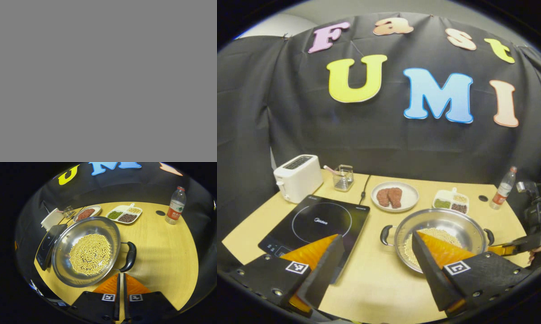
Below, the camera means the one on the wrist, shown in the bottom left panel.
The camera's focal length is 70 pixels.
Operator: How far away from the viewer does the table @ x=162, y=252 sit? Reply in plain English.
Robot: Depth: 7.0 in.
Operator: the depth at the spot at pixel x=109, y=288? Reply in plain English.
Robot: The camera is 3.4 in from the spot at pixel x=109, y=288.
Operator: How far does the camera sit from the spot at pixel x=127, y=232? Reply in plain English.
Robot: Approximately 10.5 in.
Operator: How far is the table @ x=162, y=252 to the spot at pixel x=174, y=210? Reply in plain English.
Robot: About 7.8 in.
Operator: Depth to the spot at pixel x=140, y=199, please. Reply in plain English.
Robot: Around 15.3 in.
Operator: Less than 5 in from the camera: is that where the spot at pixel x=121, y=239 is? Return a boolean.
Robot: false
